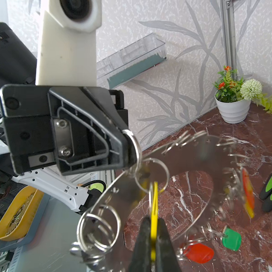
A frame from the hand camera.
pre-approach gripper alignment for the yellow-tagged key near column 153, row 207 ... Right 0.3 cm, up 1.4 cm.
